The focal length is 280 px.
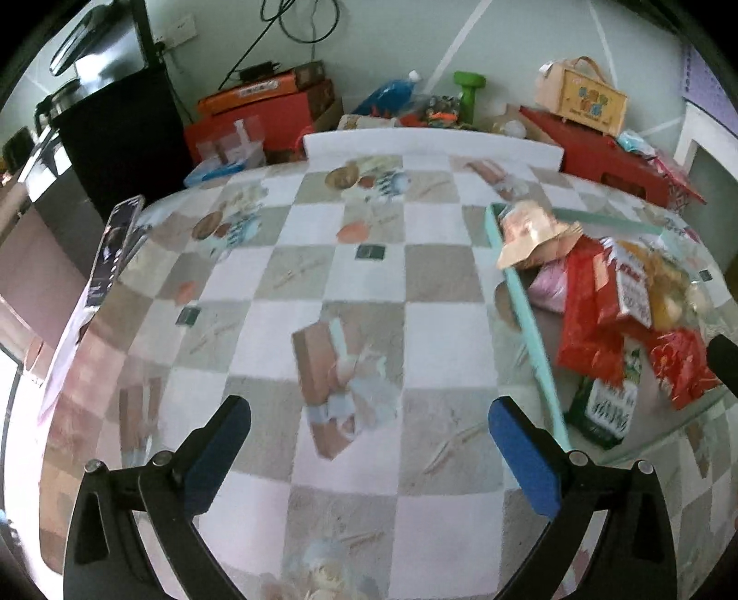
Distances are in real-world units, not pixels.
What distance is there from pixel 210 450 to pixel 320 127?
51.3 cm

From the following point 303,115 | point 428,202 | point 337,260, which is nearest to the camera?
point 337,260

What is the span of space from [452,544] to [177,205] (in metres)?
0.534

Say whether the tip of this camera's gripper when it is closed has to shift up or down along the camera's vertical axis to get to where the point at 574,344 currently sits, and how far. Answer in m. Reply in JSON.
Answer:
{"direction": "up", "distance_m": 0.019}

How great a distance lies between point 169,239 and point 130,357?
6.15 inches

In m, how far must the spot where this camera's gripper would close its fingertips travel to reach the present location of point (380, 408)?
0.043

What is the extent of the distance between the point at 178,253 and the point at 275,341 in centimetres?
19.0

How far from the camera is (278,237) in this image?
0.874 ft

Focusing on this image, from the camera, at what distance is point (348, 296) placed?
8.55 inches

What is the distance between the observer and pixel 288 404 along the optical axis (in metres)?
0.172

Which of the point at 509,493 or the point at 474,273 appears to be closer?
the point at 509,493

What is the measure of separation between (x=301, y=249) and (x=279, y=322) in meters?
0.081

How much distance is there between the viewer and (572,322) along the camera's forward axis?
0.138 meters

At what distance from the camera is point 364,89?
517 millimetres

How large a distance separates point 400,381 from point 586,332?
4.81 inches

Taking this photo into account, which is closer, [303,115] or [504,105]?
[303,115]

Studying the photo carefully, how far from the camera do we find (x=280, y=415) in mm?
168

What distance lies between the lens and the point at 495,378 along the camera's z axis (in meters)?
0.169

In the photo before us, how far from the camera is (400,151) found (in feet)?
1.182

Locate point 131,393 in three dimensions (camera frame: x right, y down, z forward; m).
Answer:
(-0.205, 0.066, 0.177)

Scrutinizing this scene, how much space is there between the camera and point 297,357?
0.624ft

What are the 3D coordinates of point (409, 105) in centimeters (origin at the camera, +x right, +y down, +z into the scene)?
(9.3, -47.0, 49.8)

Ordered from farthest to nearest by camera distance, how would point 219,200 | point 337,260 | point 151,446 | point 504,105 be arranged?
point 504,105 → point 219,200 → point 337,260 → point 151,446

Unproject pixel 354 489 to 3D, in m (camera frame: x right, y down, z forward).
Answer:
(-0.007, 0.097, 0.140)

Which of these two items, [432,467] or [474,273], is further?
[474,273]

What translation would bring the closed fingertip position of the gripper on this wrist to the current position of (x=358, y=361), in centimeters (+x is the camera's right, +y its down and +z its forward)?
(-0.6, -0.6, 5.5)

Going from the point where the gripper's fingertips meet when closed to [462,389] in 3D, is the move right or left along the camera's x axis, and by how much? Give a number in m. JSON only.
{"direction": "right", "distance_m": 0.060}
